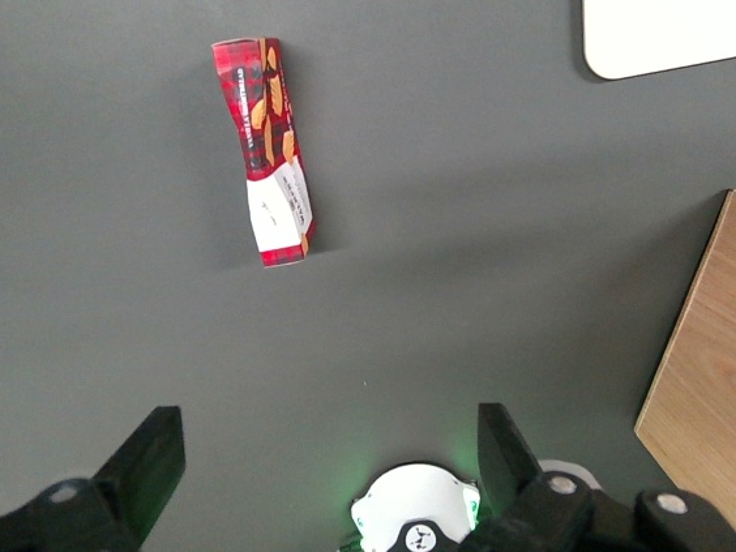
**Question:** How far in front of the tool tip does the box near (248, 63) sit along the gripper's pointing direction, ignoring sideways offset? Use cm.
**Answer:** Roughly 30.4 centimeters.

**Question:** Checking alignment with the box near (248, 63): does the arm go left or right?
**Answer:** I'd say left.

